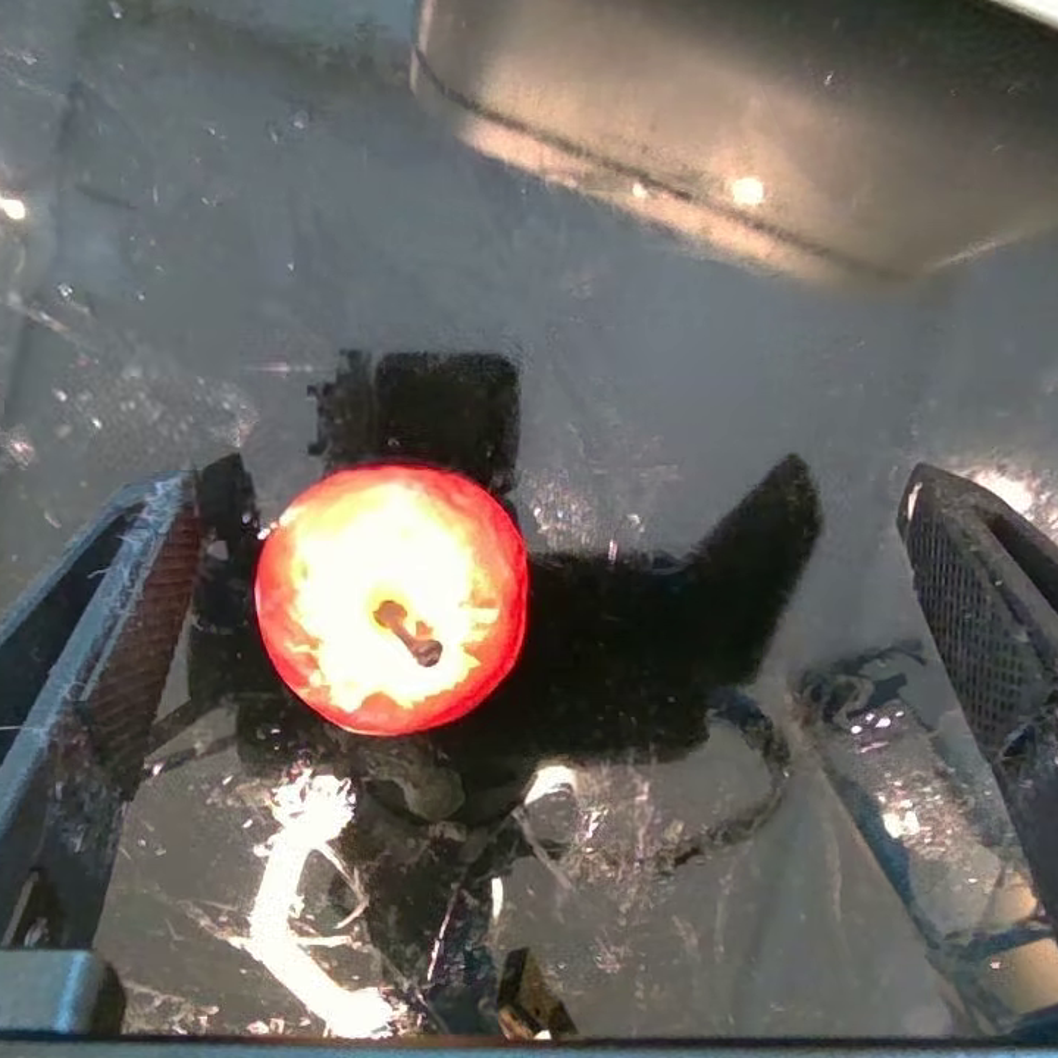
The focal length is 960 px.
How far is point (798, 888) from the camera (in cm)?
15.0
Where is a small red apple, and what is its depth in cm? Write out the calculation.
Position in the image: (393, 560)
Edges: (256, 600), (525, 600)
Apparent span = 525 - 256 = 269 px
Physical span ≈ 3.2 cm
Depth = focal length × physical span / apparent span = 960 × 3.2 / 269 = 11.4 cm
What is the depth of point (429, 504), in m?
0.11
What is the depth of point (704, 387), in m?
0.14
